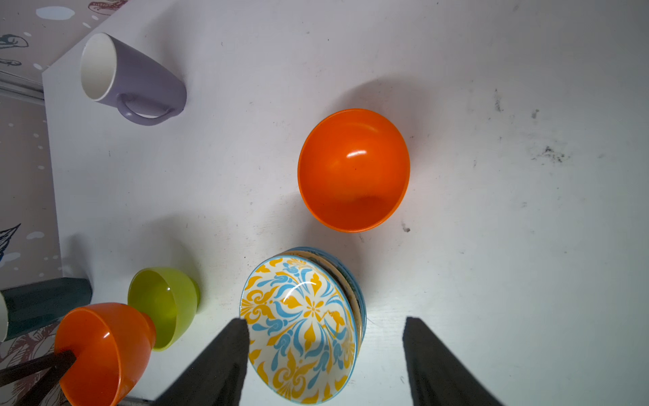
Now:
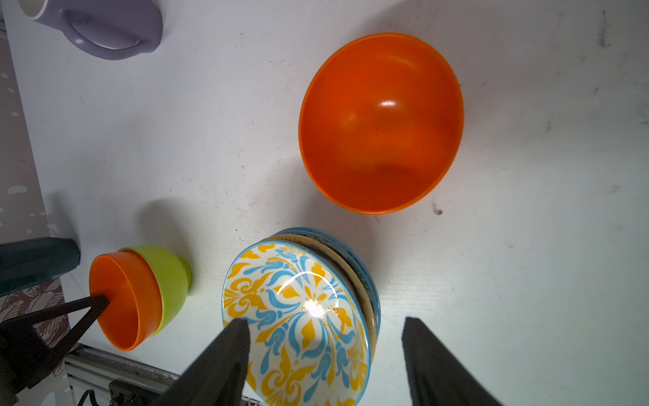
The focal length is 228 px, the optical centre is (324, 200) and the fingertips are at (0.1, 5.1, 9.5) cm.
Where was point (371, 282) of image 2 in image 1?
[357, 285]
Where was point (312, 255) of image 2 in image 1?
[312, 265]
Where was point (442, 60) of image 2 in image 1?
[392, 125]
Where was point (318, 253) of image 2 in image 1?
[316, 263]
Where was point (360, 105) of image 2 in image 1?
[342, 154]
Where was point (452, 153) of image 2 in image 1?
[405, 183]
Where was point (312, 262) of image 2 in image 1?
[311, 273]
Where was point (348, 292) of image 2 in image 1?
[340, 295]
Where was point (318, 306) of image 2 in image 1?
[316, 312]
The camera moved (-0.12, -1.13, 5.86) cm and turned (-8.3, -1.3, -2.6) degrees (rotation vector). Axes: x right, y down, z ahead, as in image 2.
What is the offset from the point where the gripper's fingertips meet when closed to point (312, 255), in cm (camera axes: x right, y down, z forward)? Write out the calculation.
Same point in image 1: (312, 265)
Lens distortion: small, but non-square pixels can throw off triangulation
Depth by eye ≈ 14.4 cm
Right of the camera ≈ -0.7 cm
Down from the camera ≈ 3.2 cm
Offset = (right, down, depth) - fingertips = (-0.7, 3.2, 14.4) - (0.1, 5.1, 9.5) = (-0.8, -1.9, 4.9) cm
Between the fingers? no
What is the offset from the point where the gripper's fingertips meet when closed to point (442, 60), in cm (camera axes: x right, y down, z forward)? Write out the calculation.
Same point in image 1: (392, 125)
Lens distortion: small
With the camera's turn undone = (392, 125) rotated by (8.3, 1.3, 2.6) degrees = (406, 89)
Parallax in x = 406 - 442 = -36 px
Pixels from centre = 406 - 324 = 82 px
Depth = (focal length · move right - pixels from centre · move ahead) / parallax = (228 · (-0.12) - 82 · 5.86) / (-36) = (-27.36 - 480.52) / (-36) = -507.88 / (-36) = 14.1 cm
Right of the camera ≈ 7.3 cm
Down from the camera ≈ -8.1 cm
Offset = (right, down, depth) - fingertips = (7.3, -8.1, 14.1) - (0.1, 5.1, 9.5) = (7.2, -13.2, 4.6) cm
Between the fingers? no
